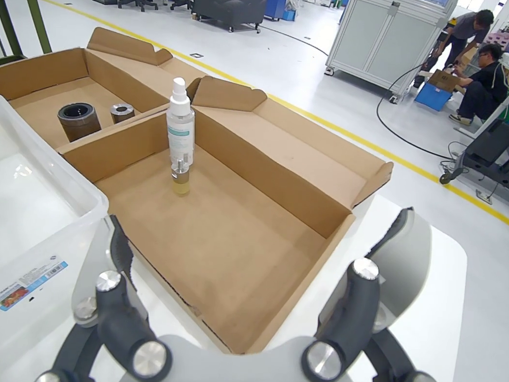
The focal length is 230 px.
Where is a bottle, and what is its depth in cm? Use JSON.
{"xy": [179, 123], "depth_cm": 32.6}
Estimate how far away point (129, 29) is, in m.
2.61
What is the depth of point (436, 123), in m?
2.33
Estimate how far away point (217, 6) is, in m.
3.04
